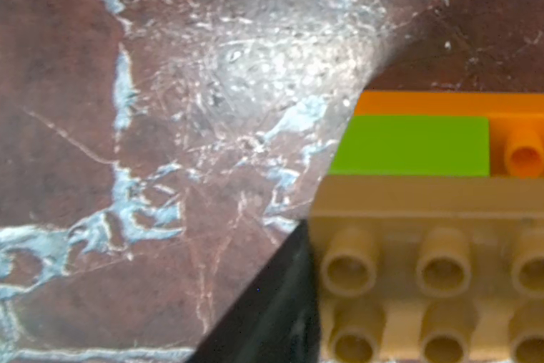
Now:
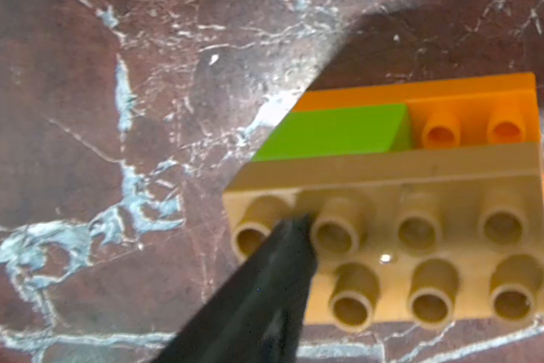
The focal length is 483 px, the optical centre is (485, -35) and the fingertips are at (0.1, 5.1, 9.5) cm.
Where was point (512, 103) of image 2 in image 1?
out of view
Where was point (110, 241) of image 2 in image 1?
[93, 250]
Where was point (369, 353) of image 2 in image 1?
out of view
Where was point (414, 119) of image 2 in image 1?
[495, 137]
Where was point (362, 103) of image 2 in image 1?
[441, 114]
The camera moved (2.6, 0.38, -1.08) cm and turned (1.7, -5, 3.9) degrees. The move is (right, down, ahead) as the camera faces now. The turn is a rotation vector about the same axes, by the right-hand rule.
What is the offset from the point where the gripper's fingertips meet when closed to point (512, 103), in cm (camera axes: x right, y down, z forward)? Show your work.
In image 1: out of view, so can't triangulate
Estimated depth ≈ 11.6 cm
Right of the camera ≈ 0.7 cm
Down from the camera ≈ 3.1 cm
Offset = (right, down, depth) − fingertips = (0.7, 3.1, 11.6) − (0.1, 5.1, 9.5) = (0.6, -2.0, 2.1) cm
Is that point where the fingertips would close? no
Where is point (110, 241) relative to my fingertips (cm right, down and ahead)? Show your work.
In image 1: (93, 250)
Lens distortion: small
With the camera's turn undone = (93, 250) rotated by (-1.7, 5, -3.9) degrees = (171, 275)
Shift in x = 171 − 110 = 61 px
Pixels from centre = 171 − 485 = -314 px
Depth = (focal length × move right − pixels from centre × move ahead) ÷ shift = (483 × 2.6 − (-314) × (-1.08)) ÷ 61 = (1255.8 − 339.12) ÷ 61 = 916.68 ÷ 61 = 15.0 cm
Right of the camera ≈ -11.7 cm
Down from the camera ≈ 8.0 cm
Offset = (right, down, depth) − fingertips = (-11.7, 8.0, 15.0) − (0.1, 5.1, 9.5) = (-11.8, 2.9, 5.5) cm
Is that point where the fingertips would close? no
